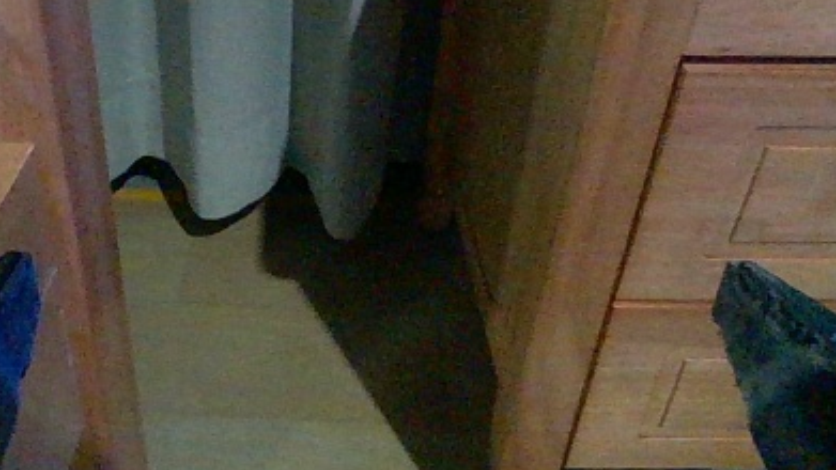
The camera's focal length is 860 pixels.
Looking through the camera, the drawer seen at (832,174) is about 407 millimeters away.
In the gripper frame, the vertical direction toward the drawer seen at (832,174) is down.
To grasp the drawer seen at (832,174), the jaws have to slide right.
